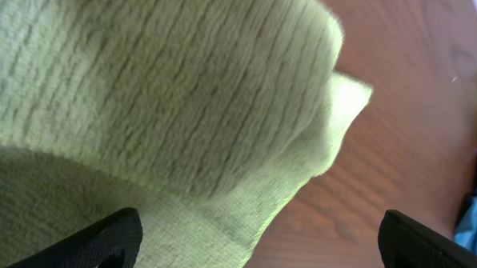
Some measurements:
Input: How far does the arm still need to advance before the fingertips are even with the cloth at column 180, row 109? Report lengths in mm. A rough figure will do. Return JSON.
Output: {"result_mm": 11}
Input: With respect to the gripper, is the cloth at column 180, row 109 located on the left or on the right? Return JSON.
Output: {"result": "left"}
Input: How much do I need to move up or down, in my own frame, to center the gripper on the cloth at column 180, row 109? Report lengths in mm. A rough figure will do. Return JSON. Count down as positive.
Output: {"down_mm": -40}
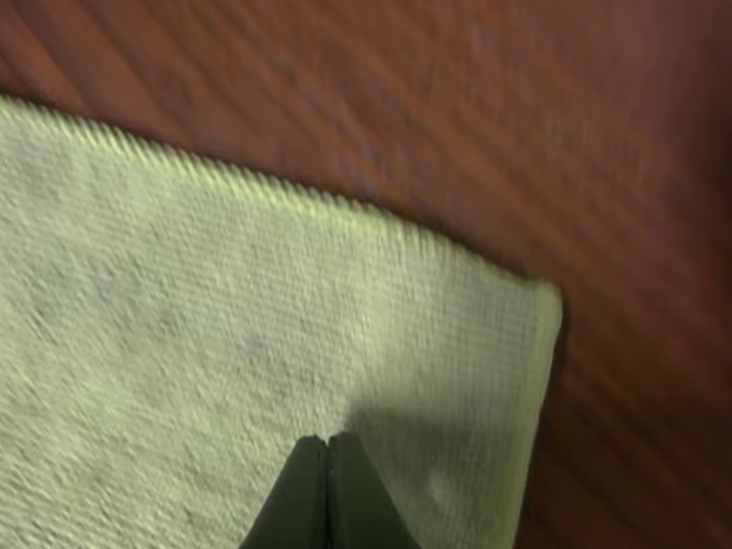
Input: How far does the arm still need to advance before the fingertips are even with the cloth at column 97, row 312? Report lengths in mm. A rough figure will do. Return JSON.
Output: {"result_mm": 32}
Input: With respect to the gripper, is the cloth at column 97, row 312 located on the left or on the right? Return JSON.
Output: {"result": "left"}
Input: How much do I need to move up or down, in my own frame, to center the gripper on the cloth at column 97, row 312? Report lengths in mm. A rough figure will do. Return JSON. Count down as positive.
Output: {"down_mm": -15}
